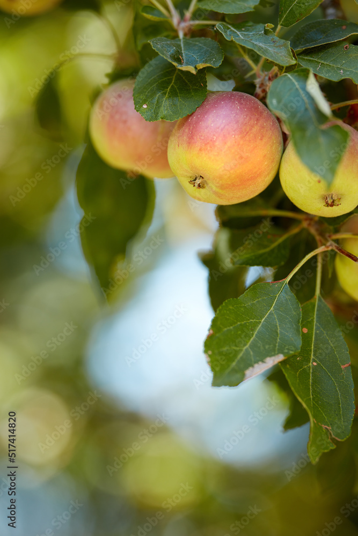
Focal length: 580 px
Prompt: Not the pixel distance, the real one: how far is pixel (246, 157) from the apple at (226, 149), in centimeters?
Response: approx. 1.2 cm

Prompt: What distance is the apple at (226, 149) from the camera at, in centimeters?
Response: approx. 31.2 cm

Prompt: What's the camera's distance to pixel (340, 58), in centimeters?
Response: approx. 30.7 cm

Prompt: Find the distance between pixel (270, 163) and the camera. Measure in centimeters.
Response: approx. 31.9 cm

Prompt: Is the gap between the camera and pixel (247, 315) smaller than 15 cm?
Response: no

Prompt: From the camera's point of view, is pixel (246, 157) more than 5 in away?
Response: yes

